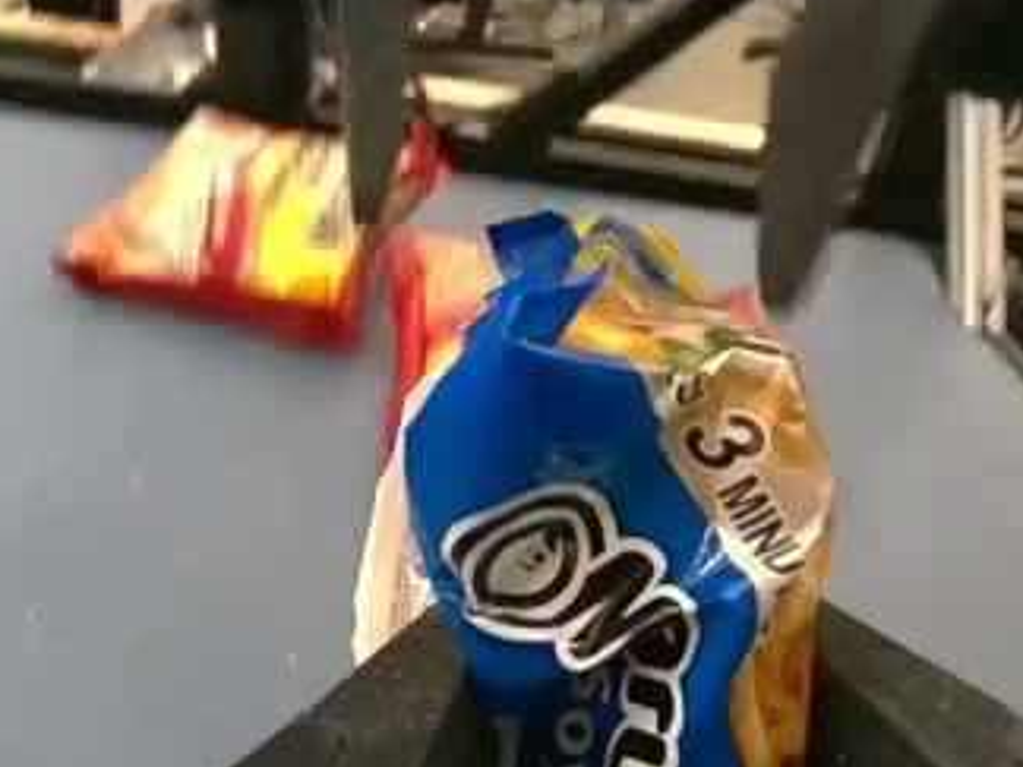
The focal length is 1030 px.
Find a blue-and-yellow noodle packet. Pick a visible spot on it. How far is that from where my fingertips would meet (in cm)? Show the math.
Where the fingertips would meet: pixel (631, 626), depth ≈ 11.0 cm
Blue-and-yellow noodle packet: pixel (623, 516), depth ≈ 7.8 cm
Ahead = object depth − fingertip depth = 7.8 − 11.0 = -3.2 cm
Right of the fingertips ≈ -0.3 cm
Down from the fingertips ≈ -1.4 cm
Distance = √(ahead² + right² + down²) = √((-3.2)² + (-0.3)² + (-1.4)²) = 3.5 cm
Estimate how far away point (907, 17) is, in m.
0.17
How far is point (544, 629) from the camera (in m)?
0.08
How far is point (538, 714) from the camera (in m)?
0.08
